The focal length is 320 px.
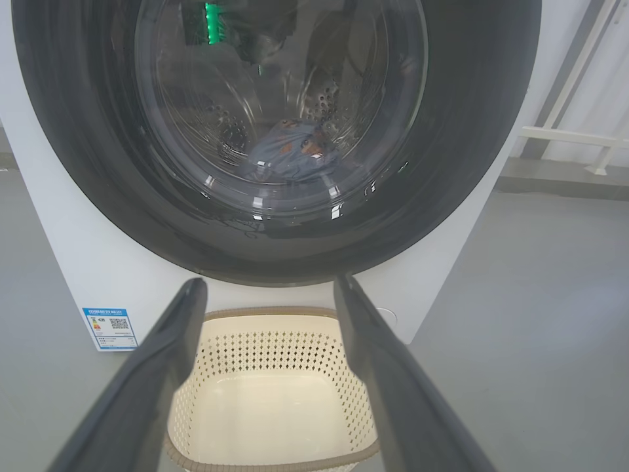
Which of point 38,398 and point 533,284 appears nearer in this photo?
point 38,398

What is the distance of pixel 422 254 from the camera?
0.491m

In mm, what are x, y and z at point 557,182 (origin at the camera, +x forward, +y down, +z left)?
(1389, -220, -994)

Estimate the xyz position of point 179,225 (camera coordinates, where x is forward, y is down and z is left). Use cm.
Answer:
(35.6, -1.2, 15.6)

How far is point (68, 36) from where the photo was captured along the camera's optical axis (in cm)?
23.8

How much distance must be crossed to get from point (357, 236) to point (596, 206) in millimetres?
1450

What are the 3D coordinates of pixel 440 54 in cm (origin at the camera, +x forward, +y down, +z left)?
(31.5, -17.6, -12.2)

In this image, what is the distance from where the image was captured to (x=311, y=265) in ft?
1.354

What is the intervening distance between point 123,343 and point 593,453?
77.0 cm

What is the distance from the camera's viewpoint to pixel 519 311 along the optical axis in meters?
0.780

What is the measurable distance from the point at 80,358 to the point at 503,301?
90.0cm

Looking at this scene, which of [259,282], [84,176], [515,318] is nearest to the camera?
[84,176]

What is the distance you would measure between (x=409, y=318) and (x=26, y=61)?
60.8 centimetres

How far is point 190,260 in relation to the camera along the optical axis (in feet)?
1.250

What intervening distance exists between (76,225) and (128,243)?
2.54 inches

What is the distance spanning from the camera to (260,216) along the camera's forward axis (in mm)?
392

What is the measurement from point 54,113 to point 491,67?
407 mm

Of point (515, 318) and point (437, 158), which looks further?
point (515, 318)

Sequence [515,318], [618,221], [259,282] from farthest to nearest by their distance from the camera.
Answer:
[618,221]
[515,318]
[259,282]

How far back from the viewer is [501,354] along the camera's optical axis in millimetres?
662

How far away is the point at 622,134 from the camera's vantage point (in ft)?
4.786

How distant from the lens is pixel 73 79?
25.5cm

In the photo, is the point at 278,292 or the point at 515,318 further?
the point at 515,318
